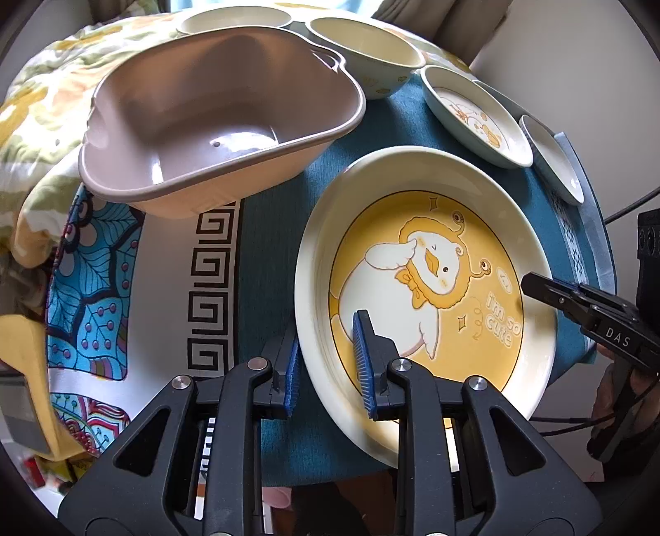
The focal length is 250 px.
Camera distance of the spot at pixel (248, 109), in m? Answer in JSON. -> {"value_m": 0.162}
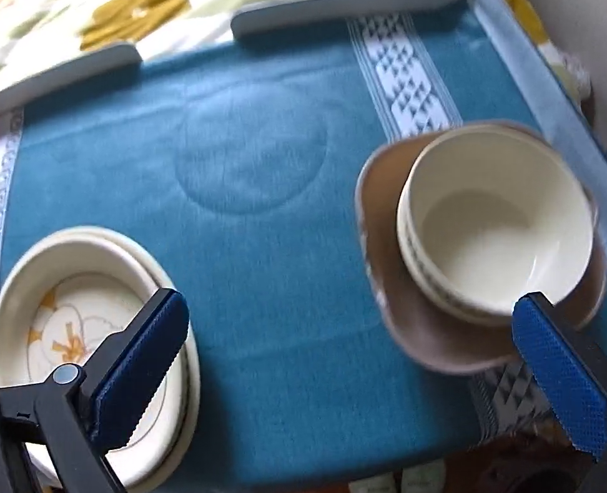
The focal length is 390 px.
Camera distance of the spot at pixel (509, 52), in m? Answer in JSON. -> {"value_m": 0.274}
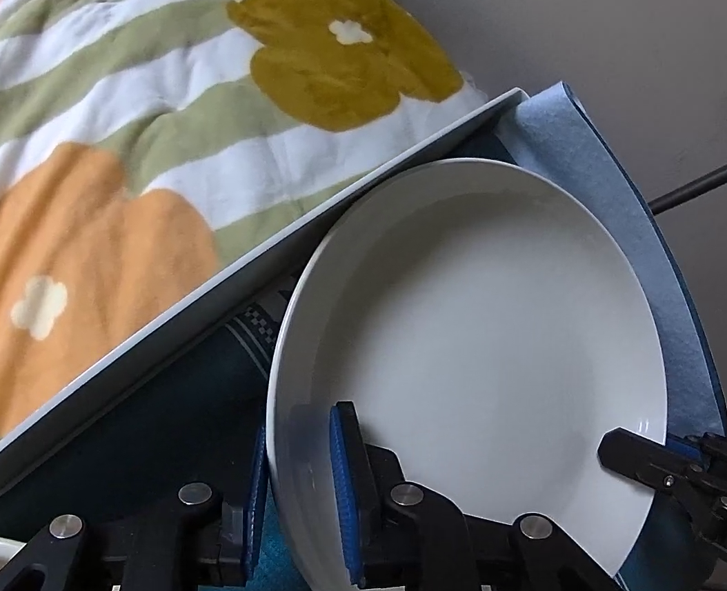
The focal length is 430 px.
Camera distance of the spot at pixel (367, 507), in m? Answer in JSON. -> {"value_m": 0.075}
